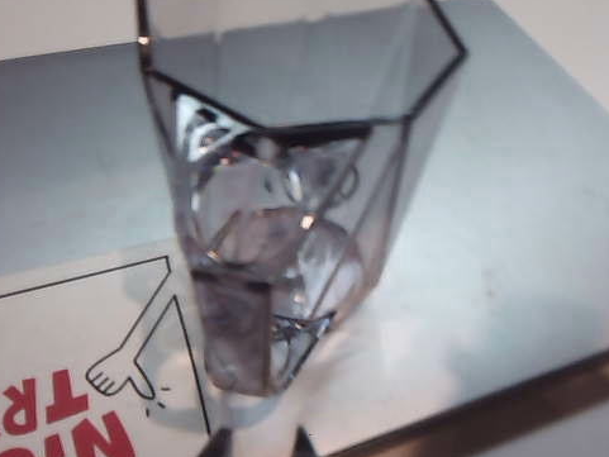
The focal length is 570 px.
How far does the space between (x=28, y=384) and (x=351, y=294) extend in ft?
0.361

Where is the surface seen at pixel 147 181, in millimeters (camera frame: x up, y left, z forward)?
(20, 65, 241)

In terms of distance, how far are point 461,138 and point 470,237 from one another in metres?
0.061

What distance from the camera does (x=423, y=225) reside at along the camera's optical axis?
0.238m

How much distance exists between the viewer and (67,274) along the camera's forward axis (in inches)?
8.28

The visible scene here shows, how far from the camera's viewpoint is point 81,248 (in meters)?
0.218

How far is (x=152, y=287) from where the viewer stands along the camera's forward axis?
0.209 meters

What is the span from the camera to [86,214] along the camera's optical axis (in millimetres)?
228

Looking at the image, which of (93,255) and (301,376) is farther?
(93,255)

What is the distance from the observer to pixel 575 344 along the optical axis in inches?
8.21

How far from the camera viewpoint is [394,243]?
0.753ft

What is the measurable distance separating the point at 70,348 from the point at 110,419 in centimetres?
2.9

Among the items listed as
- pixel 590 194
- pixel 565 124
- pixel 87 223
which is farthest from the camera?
pixel 565 124

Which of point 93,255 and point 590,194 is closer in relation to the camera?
point 93,255

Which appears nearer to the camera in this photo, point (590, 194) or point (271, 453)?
point (271, 453)

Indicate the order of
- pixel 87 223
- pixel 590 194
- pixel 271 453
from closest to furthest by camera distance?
pixel 271 453, pixel 87 223, pixel 590 194

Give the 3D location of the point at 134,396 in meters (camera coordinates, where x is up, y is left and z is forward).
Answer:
(-0.053, 0.053, 0.184)

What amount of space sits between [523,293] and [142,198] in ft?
0.511

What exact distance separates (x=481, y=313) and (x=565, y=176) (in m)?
0.092

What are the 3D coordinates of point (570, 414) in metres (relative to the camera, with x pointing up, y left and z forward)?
(-0.068, -0.098, 0.211)

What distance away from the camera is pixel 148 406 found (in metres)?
0.182

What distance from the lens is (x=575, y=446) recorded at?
0.203 meters
